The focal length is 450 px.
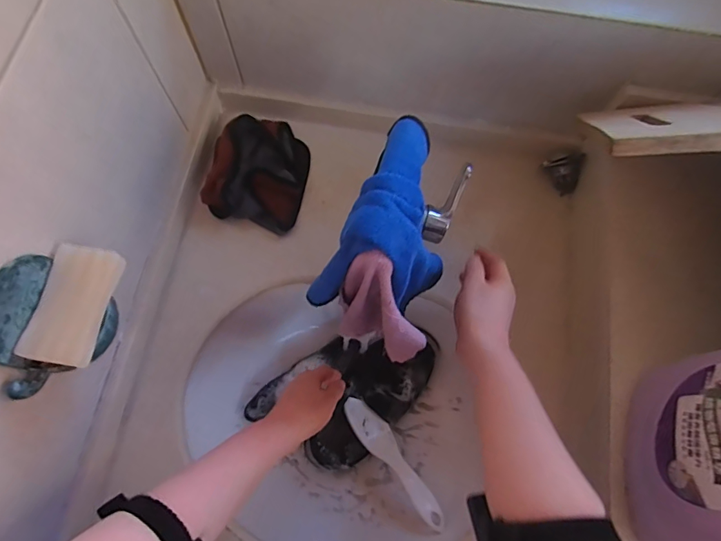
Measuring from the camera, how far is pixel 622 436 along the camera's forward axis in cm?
44.7

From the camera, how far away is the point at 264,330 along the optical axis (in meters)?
0.665

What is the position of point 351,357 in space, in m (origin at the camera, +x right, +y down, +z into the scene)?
(-0.015, 0.138, 0.704)

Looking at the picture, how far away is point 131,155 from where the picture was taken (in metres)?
0.490

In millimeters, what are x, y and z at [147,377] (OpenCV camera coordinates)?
(-267, 134, 557)

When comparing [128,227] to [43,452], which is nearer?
[43,452]

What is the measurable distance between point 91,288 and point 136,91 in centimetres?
23.0

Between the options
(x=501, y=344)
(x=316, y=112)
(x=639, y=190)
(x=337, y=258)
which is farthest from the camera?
(x=316, y=112)

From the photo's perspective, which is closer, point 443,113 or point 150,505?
point 150,505

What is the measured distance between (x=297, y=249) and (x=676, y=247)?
45.1 centimetres

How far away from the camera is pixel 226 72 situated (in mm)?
611

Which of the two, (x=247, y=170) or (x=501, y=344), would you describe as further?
(x=247, y=170)

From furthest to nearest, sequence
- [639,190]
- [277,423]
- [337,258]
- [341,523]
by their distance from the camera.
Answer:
1. [341,523]
2. [639,190]
3. [277,423]
4. [337,258]

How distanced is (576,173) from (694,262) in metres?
0.214

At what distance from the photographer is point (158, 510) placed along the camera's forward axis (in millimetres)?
359

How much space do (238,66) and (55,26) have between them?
0.264m

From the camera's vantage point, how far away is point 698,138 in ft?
1.215

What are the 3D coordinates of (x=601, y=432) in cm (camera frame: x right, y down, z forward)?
(25.2, 16.9, 46.5)

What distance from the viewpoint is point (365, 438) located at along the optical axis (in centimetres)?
63.4

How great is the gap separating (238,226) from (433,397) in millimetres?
391

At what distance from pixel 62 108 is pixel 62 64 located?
35 millimetres

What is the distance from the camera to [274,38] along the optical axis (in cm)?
53.8

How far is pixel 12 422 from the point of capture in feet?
1.260
